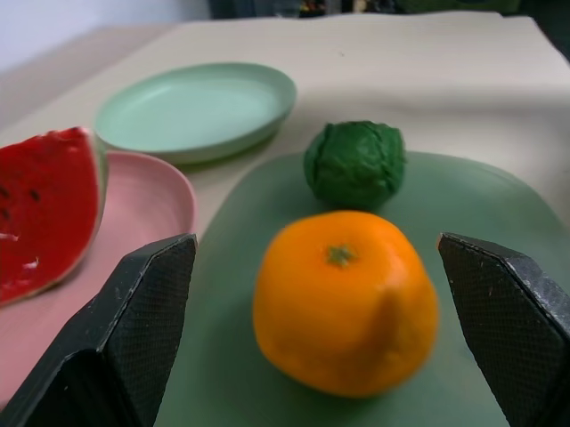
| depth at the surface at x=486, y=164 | 25.2 centimetres |
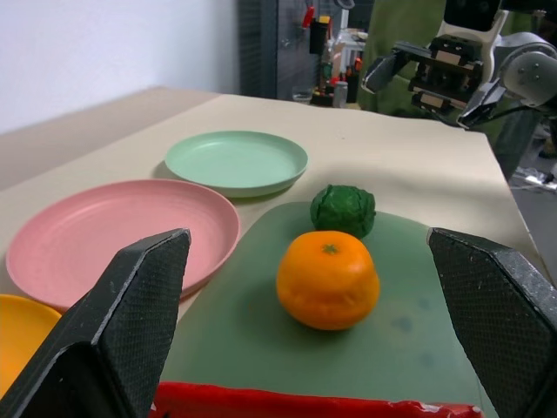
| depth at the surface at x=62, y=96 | 67.0 centimetres |
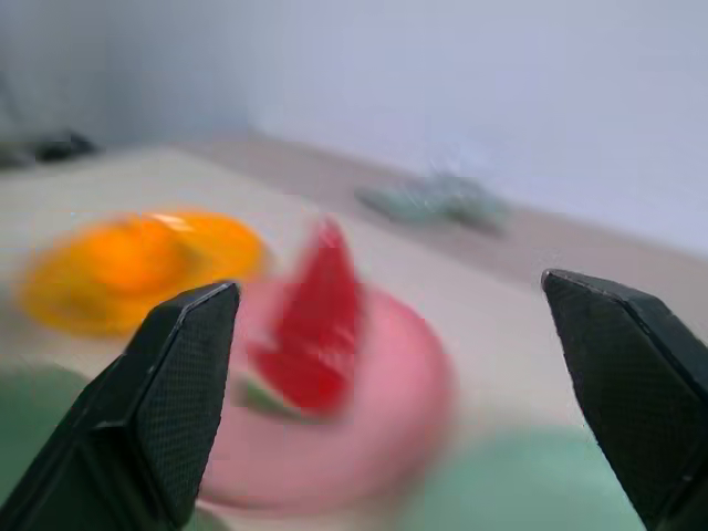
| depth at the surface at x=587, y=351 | 8.4 centimetres |
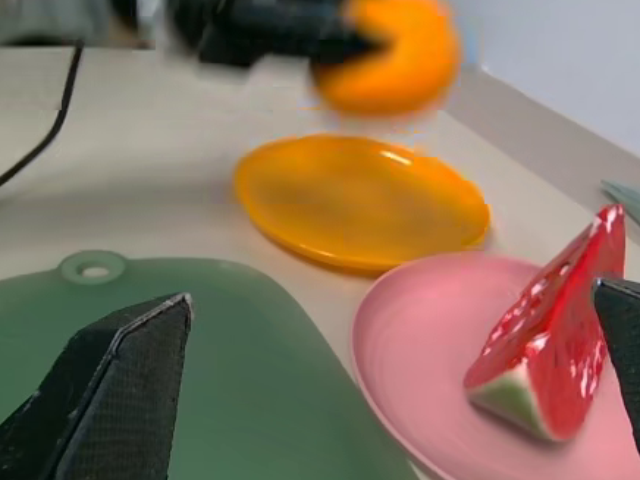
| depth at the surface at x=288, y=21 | 27.9 centimetres |
